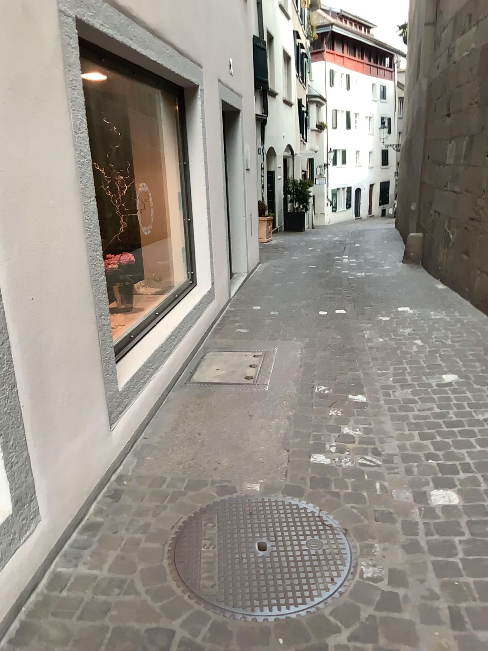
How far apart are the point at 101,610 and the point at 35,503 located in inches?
17.1

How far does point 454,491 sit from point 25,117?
7.60ft

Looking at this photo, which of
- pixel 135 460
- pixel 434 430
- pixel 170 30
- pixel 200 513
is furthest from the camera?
pixel 170 30

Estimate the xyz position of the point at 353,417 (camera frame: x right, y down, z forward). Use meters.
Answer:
(0.64, 0.55, 3.19)

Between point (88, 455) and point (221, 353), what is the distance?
2.00 meters

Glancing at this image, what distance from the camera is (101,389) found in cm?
257

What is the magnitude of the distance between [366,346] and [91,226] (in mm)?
2659

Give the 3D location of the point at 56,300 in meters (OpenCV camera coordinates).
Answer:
(-0.74, -0.09, 2.11)

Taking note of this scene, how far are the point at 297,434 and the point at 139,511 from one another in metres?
1.02

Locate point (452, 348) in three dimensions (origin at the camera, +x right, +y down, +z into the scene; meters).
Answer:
(1.61, 0.19, 4.19)

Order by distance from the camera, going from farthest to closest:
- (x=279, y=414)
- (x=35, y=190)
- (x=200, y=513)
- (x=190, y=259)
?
(x=190, y=259), (x=279, y=414), (x=200, y=513), (x=35, y=190)

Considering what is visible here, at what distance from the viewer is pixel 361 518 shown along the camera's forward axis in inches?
90.1

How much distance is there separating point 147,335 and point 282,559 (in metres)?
1.83

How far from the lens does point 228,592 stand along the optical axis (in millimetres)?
1894

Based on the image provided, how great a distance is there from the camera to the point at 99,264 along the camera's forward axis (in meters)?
2.51

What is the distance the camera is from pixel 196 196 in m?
4.82

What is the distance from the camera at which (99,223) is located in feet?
10.1

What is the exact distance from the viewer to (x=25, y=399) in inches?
74.3

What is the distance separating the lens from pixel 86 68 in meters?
2.88

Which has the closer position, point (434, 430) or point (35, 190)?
point (35, 190)

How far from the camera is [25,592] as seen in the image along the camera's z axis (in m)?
1.89

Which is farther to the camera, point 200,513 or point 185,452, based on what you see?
point 185,452

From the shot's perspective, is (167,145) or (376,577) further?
(167,145)
